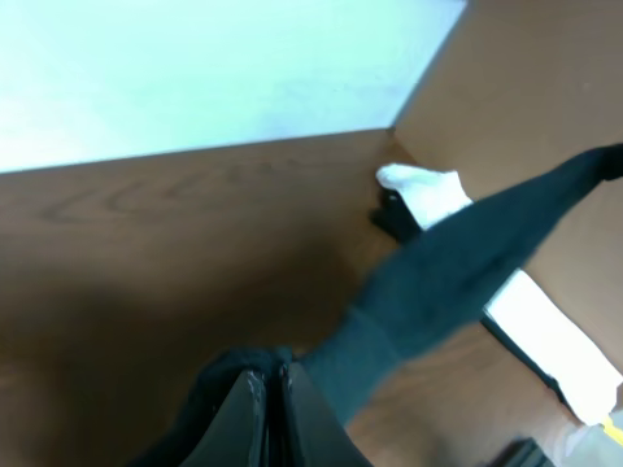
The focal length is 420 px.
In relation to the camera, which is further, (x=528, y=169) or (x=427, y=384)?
(x=528, y=169)

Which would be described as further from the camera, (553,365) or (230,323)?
(553,365)

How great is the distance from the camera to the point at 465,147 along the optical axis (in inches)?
40.97

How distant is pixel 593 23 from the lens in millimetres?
797

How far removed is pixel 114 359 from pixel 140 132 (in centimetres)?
40.3

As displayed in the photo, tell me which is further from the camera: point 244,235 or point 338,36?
point 338,36

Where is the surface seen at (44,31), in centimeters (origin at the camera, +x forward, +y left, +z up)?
(51.6, 34.7, 26.3)

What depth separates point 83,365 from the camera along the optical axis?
504 mm

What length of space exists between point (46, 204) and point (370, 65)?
715 mm

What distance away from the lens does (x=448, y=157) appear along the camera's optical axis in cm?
108.0

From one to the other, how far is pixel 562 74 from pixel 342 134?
1.563ft

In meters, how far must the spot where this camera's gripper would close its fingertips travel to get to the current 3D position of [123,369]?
0.506

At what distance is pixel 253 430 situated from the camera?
6.2 centimetres

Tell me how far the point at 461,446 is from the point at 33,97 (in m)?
0.813

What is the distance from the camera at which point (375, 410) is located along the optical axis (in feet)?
2.069

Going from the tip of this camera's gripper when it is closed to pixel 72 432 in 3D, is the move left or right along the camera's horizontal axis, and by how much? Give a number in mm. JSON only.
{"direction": "left", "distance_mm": 263}

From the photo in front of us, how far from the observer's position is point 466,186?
105.5 centimetres

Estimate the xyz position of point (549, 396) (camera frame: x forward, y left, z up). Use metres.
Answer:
(0.789, -0.425, -0.293)

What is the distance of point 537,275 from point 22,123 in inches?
39.87

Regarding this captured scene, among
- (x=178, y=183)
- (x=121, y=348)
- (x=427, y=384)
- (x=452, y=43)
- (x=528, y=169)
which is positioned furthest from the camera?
(x=452, y=43)

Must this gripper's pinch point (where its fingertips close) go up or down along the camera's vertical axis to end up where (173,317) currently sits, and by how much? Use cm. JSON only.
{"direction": "down", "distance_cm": 8.7}

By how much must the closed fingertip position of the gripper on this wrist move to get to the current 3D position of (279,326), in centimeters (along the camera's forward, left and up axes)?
(56.3, 4.2, -11.1)

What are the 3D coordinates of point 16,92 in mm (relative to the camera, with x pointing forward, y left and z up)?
(550, 412, 197)

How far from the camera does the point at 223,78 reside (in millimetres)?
744

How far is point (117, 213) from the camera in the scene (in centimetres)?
66.8

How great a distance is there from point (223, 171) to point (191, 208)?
129 mm

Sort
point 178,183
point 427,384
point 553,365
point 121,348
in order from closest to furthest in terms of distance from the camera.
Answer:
point 121,348, point 427,384, point 178,183, point 553,365
